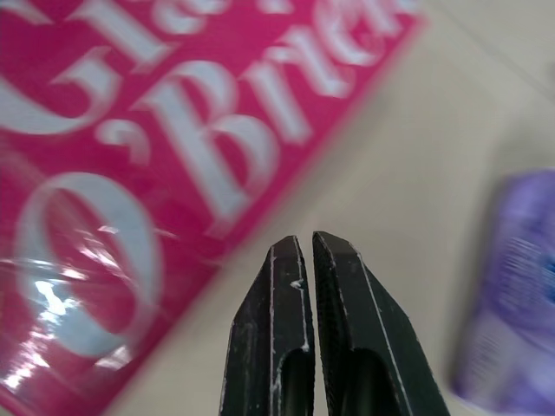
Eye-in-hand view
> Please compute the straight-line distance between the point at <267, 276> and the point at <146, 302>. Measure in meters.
Looks like 0.039 meters.
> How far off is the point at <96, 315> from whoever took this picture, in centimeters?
It's 8.8 centimeters away.
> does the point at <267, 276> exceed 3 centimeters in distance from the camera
yes
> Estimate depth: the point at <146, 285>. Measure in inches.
It's roughly 3.7 inches from the lens.
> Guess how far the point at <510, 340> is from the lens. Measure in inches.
Roughly 5.6 inches.
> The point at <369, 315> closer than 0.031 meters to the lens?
no
